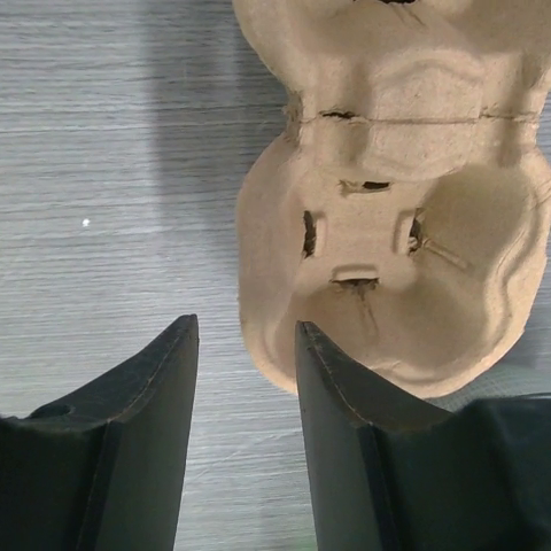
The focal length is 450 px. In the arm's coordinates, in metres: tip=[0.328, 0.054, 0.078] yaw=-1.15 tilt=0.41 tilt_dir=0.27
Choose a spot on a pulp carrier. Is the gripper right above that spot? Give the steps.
Pulp carrier: pixel (400, 230)
Going straight down, the gripper lands at: (243, 327)
Error right in the image ≈ 0.065 m
Error up in the image ≈ 0.019 m
Image right, in the arm's axes = (cos(yaw), sin(yaw)) = (cos(-1.15), sin(-1.15)) = (0.408, -0.913)
Image up, in the arm's axes = (-sin(yaw), cos(yaw)) = (0.913, 0.408)
Move = error right · image right + error up · image up = 0.065 · (0.408, -0.913) + 0.019 · (0.913, 0.408) = (0.044, -0.052) m
Goal = tip + move = (0.328, 0.054) + (0.044, -0.052) = (0.372, 0.002) m
Length of the move = √(0.044² + (-0.052)²) = 0.068 m
Lined up (within 0.02 m)? 0.068 ≥ 0.02, so no
